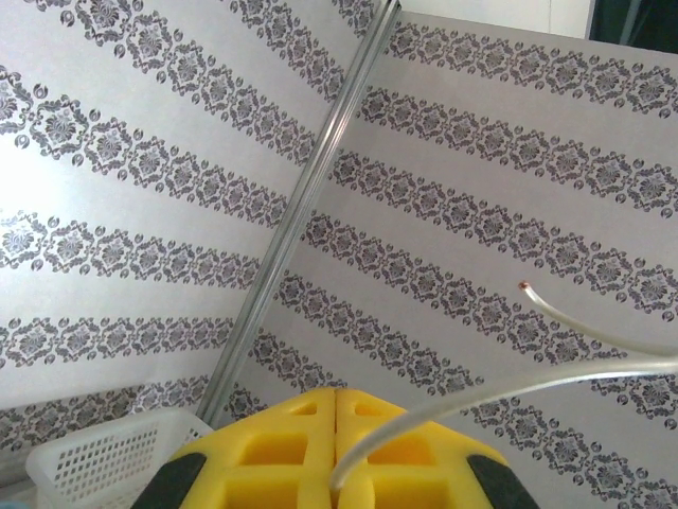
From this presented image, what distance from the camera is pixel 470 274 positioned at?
0.700 m

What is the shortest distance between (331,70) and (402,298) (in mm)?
442

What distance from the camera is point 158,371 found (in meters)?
0.740

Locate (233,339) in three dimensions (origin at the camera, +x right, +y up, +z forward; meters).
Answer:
(-0.205, -0.170, 0.868)

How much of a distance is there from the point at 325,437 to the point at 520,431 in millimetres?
687

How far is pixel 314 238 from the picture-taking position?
2.758ft

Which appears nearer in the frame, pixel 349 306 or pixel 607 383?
pixel 607 383

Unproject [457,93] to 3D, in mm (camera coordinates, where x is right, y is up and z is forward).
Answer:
(223, 293, 740)

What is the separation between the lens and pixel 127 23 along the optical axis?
1.525 feet

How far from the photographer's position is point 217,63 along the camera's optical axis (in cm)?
57.8

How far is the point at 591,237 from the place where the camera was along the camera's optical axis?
0.626 m

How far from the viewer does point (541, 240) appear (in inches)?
25.84

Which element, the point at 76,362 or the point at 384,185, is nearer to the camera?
the point at 76,362

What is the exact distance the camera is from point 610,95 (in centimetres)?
63.0

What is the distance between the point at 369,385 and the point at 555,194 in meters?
0.451

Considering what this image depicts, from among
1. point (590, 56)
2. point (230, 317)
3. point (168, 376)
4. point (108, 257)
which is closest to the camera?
point (108, 257)

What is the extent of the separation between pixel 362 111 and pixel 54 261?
1.927 feet

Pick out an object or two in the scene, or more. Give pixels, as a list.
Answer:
- whitish cable (498, 392)
